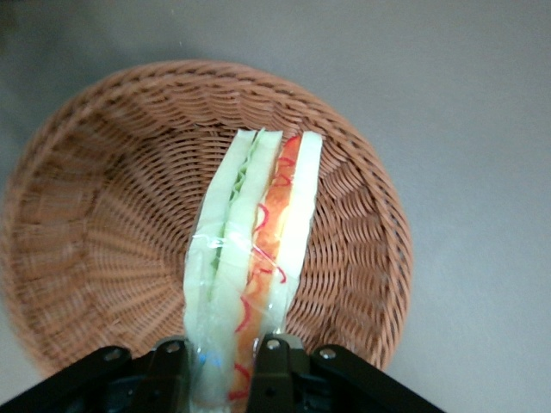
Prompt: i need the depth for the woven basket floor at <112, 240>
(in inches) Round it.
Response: 11 in

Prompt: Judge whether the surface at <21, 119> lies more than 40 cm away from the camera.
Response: nope

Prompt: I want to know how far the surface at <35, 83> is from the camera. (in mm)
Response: 268 mm

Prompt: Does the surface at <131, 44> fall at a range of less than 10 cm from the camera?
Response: nope

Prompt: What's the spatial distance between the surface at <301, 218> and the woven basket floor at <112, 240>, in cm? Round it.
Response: 21 cm

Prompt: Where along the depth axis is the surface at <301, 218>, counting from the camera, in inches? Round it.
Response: 5 in

